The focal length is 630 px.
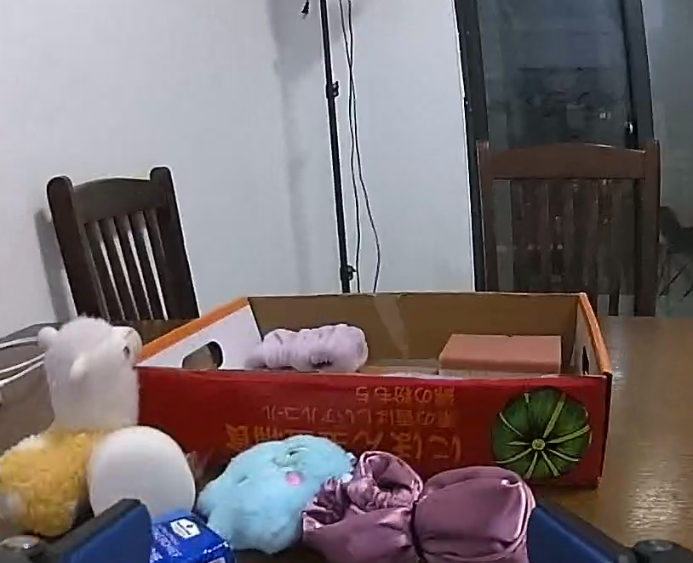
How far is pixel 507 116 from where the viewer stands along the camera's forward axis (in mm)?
2069

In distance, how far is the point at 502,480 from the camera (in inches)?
10.08

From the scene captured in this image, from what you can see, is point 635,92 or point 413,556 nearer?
point 413,556

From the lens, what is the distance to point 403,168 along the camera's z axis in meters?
2.057

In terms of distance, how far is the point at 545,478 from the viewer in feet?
1.122

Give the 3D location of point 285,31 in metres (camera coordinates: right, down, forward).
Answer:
(-0.204, -0.861, 2.040)

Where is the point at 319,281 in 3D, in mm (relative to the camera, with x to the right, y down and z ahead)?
(-93, -2, 2196)

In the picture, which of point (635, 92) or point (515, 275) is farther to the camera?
point (635, 92)

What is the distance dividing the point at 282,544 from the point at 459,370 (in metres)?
0.251

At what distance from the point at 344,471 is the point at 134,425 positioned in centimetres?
14.1

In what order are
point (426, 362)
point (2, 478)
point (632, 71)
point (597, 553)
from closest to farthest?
point (597, 553), point (2, 478), point (426, 362), point (632, 71)

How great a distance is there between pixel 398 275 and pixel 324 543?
6.105ft

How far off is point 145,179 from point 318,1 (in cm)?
104.8

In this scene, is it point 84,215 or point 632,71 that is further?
point 632,71

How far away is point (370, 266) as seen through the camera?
2.120 metres

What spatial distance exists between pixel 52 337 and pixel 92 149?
90.6 cm

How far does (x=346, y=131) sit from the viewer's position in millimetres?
2023

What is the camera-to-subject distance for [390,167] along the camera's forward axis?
2.064m

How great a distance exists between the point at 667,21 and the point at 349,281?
1424 mm

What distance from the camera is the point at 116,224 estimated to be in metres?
1.145

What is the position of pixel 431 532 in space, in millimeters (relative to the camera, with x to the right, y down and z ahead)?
(38, 112, 267)

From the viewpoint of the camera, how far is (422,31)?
1963mm

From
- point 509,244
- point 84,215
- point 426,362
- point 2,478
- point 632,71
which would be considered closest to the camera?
point 2,478
